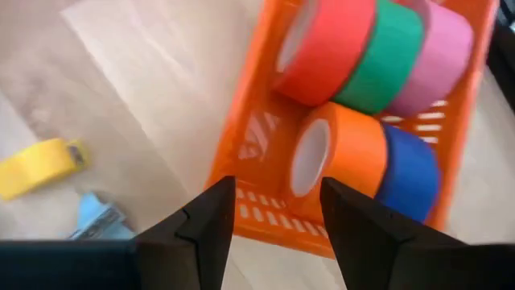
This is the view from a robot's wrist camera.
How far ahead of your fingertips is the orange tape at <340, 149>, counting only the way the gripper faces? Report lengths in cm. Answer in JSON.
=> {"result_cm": 1.0}
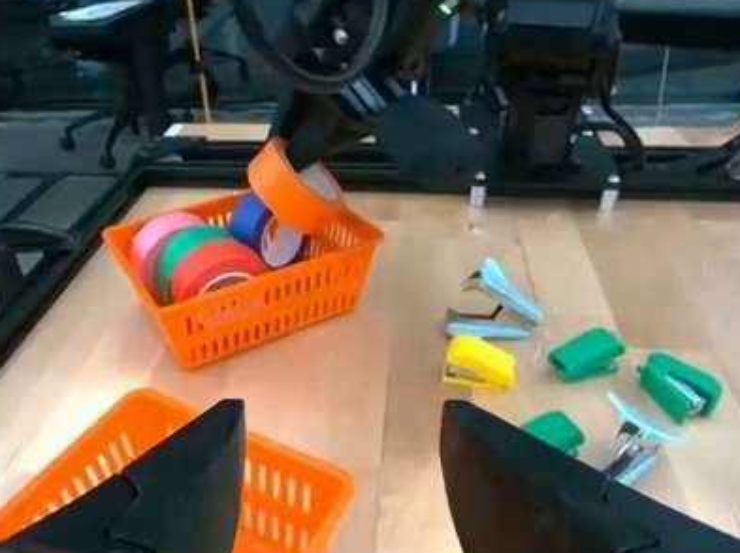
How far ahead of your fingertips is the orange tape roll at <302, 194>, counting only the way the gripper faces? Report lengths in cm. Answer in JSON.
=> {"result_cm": 27.2}
